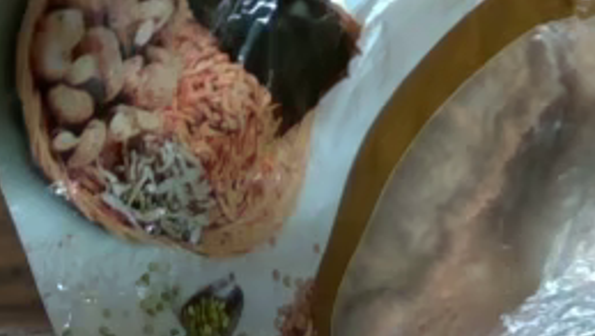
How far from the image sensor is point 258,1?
0.084 metres

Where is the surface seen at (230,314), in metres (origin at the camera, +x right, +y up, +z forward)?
(-0.009, -0.019, 0.098)

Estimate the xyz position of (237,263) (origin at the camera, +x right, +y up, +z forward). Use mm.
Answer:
(-8, -12, 95)

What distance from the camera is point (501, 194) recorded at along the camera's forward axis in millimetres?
107

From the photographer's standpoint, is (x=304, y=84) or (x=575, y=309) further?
(x=575, y=309)

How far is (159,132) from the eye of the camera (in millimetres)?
84

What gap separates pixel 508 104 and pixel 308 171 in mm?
31

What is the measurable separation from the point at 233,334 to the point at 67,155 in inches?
1.30

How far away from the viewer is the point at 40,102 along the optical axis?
3.17 inches

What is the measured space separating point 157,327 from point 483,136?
0.051 meters

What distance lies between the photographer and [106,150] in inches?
3.29

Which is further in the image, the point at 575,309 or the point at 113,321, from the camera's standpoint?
the point at 575,309

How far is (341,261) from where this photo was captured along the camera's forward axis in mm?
101

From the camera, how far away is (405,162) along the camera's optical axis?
101 millimetres

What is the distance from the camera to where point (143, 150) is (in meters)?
0.084

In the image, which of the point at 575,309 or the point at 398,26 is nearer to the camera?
the point at 398,26

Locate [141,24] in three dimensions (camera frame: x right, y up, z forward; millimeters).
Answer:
(-16, 15, 81)

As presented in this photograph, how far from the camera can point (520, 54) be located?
0.103m
